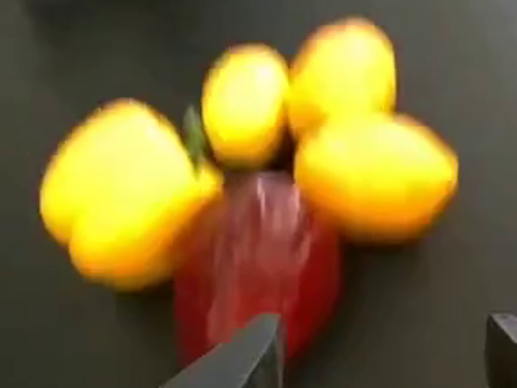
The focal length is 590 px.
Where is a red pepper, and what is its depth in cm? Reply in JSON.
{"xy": [260, 267], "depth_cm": 25.1}
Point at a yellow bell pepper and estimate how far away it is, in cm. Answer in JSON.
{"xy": [126, 188], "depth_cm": 28.2}
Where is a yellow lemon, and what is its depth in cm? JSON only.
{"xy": [247, 80], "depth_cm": 32.9}
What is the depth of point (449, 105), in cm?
35.6
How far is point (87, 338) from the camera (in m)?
0.32
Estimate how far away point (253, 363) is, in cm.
8.2
